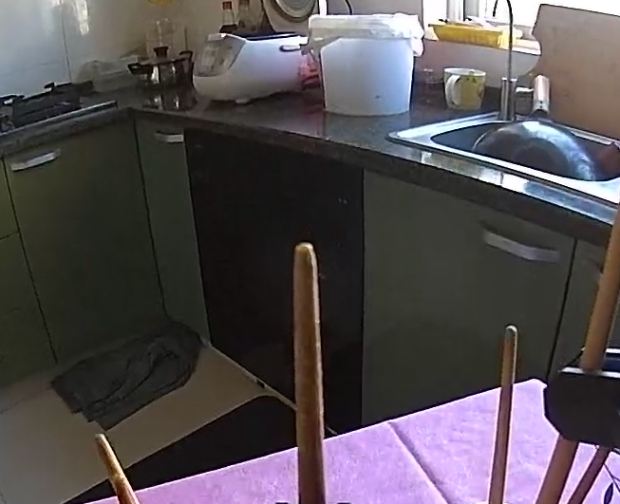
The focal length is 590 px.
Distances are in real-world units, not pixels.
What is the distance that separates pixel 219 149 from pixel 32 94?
1.00 m

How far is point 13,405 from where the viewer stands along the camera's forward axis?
161.0 cm

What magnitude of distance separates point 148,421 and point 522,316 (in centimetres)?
110.6

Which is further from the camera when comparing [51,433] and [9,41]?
[9,41]

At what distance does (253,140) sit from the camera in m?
1.21

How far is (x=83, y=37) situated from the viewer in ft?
6.37

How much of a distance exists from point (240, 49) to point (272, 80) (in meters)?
0.11

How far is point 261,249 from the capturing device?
1.34m

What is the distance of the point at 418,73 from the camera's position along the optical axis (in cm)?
138.2

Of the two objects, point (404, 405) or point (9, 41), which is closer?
point (404, 405)

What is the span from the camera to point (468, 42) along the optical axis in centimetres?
135.3

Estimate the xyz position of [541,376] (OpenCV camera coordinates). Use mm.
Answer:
(361, 181, 843)

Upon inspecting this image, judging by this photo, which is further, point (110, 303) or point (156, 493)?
point (110, 303)

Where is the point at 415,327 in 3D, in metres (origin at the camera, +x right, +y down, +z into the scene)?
(0.190, 0.134, 1.037)

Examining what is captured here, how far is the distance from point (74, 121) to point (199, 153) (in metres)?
0.41

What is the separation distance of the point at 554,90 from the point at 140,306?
1.36 meters

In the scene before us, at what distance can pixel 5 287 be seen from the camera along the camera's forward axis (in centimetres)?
148.8

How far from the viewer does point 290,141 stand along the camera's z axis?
1.11 metres

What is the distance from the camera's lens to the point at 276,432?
57.23 inches

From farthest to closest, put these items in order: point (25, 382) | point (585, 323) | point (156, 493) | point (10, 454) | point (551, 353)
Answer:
point (25, 382), point (10, 454), point (551, 353), point (585, 323), point (156, 493)

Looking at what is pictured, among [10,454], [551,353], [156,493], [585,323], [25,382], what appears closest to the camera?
[156,493]

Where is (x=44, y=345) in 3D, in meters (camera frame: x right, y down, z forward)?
(-0.805, 0.252, 1.625)

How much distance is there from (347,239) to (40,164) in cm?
90.7
